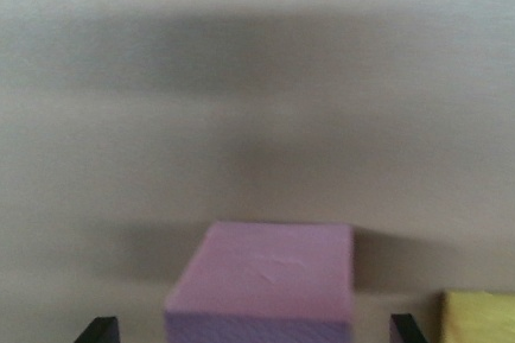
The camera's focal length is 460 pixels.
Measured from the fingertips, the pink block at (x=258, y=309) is 3.3 centimeters away.
